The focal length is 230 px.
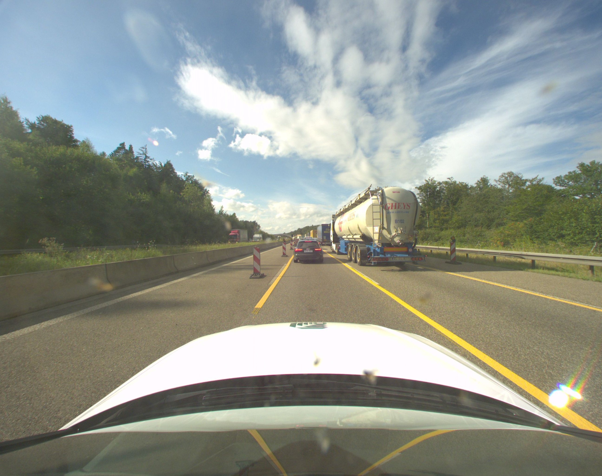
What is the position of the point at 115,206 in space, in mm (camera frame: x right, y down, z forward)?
(-25505, -3923, 30244)

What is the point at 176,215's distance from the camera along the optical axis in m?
51.9

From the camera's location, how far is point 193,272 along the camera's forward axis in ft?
34.1

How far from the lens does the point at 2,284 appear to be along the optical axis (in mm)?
4615

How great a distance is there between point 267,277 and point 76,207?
101ft

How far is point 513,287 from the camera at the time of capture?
21.4ft

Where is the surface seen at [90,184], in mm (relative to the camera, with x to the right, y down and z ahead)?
(-27553, -6637, 28897)

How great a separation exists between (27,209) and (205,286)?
93.8ft

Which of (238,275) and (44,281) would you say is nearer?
(44,281)

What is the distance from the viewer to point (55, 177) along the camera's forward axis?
84.9ft

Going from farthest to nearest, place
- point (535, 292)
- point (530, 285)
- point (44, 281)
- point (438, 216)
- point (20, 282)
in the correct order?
point (438, 216) → point (530, 285) → point (535, 292) → point (44, 281) → point (20, 282)

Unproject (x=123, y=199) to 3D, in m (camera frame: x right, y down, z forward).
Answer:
(-26.97, -5.42, 33.45)

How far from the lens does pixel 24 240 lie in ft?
76.7

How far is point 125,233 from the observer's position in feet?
113

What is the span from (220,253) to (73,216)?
24055 millimetres

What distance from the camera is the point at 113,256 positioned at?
319 inches

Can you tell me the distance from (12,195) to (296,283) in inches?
1191

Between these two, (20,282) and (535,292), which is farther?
(535,292)

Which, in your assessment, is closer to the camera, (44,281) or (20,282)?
(20,282)

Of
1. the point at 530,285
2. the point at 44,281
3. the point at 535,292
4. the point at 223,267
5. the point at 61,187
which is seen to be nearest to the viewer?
the point at 44,281

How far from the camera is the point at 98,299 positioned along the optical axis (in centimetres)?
587

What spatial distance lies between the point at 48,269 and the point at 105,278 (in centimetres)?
132

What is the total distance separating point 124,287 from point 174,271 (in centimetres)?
286
